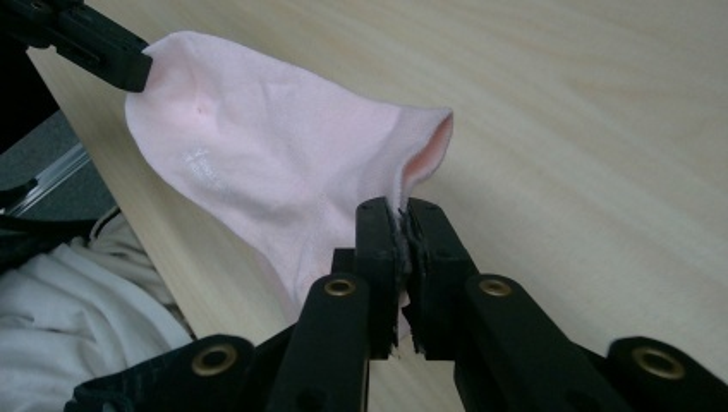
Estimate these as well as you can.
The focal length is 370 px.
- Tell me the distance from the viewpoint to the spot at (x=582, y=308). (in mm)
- Somewhere near 161 mm.
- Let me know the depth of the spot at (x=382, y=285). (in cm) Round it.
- 8 cm.
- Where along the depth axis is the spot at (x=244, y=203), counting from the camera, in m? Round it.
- Depth: 0.15 m.
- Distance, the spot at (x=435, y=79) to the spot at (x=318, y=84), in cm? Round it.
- 11 cm or so.
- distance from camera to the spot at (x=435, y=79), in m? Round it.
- Roughly 0.23 m from the viewpoint.
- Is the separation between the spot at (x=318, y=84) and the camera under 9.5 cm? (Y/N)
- N.
